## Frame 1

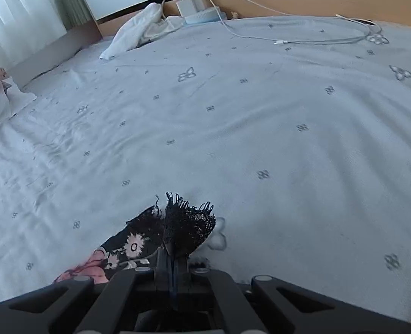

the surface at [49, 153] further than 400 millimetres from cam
Yes
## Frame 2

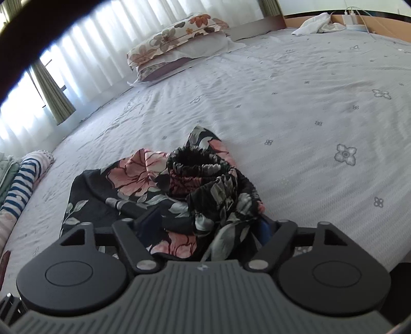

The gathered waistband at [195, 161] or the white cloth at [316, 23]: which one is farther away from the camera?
white cloth
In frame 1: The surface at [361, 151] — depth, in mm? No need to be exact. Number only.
258
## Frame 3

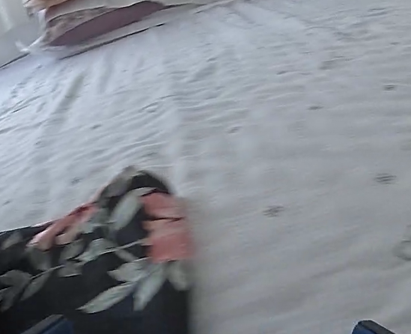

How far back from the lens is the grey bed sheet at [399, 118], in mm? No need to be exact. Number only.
365
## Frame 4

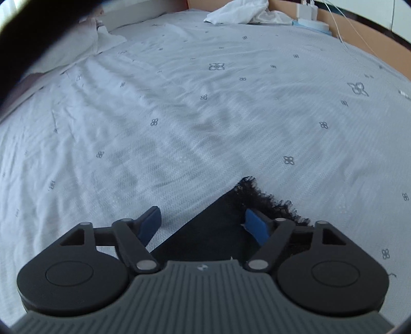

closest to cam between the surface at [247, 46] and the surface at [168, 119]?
surface at [168, 119]
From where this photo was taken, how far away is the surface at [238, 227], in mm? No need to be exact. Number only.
127
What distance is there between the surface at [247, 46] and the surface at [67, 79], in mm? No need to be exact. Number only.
513
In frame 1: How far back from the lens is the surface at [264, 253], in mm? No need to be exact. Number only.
216
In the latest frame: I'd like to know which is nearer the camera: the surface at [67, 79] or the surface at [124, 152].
surface at [124, 152]
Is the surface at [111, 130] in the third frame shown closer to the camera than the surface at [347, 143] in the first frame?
No
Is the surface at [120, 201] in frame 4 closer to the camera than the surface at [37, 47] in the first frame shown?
Yes
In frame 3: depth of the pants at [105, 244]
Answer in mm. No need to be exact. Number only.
292
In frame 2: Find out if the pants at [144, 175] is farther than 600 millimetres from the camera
No
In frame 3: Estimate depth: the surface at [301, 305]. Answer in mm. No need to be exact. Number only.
217
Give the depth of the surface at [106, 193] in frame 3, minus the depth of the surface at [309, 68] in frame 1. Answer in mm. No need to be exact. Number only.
-81
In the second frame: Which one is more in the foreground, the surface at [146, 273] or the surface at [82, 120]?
surface at [146, 273]
